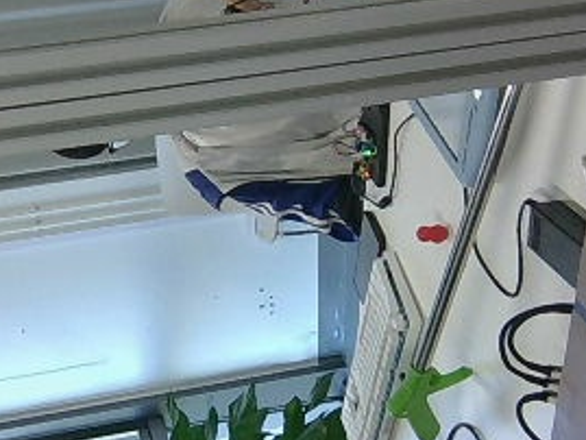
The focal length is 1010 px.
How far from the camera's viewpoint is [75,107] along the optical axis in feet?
1.90

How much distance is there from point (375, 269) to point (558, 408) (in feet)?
1.86

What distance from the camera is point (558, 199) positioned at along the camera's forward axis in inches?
37.77

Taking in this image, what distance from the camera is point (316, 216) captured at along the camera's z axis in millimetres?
1829

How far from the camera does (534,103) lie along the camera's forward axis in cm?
97.4

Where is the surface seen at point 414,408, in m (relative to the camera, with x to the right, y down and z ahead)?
(0.141, 0.219, 1.185)

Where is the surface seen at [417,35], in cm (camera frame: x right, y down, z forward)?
(7.4, -11.1, 62.3)

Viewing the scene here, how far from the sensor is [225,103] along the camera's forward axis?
606 mm

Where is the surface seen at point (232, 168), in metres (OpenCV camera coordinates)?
(-0.097, -0.081, 1.610)

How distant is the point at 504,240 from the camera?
3.527ft

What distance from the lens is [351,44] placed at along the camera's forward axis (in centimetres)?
61.3

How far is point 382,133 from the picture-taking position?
138.6 centimetres

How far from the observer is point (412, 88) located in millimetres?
636

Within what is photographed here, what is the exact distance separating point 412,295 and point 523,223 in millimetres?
355
